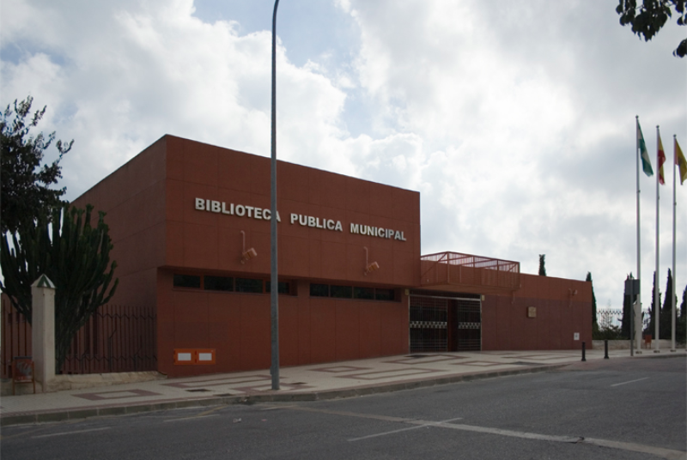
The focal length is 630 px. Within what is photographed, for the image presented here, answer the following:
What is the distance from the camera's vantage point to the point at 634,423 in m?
9.61

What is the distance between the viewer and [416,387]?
15914 mm

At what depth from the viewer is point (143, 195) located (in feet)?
65.5

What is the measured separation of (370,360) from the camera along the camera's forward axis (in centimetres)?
2303

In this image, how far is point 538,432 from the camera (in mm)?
9031

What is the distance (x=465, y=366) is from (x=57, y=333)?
1214 centimetres

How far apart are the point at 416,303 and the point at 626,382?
11.7m

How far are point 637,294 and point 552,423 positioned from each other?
64.7ft

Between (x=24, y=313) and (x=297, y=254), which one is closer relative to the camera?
(x=24, y=313)

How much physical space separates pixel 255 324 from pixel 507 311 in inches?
581

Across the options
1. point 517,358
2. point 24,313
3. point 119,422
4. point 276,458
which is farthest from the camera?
point 517,358

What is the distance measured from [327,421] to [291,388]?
485 cm

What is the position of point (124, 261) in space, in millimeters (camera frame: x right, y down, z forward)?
(-7422, 1060, 21281)

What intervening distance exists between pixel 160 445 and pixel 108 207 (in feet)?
52.7

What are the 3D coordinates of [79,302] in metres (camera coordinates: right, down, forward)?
(-7.14, 1.96, 17.00)

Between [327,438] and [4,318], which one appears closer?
[327,438]

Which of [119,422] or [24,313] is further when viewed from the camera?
[24,313]

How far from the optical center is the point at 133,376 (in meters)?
17.5

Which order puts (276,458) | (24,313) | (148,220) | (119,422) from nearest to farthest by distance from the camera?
1. (276,458)
2. (119,422)
3. (24,313)
4. (148,220)

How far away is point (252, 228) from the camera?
20.3 metres

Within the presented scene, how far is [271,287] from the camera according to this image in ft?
50.0

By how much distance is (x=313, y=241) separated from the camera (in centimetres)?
2183

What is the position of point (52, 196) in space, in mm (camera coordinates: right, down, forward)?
(-10063, -1145, 21781)
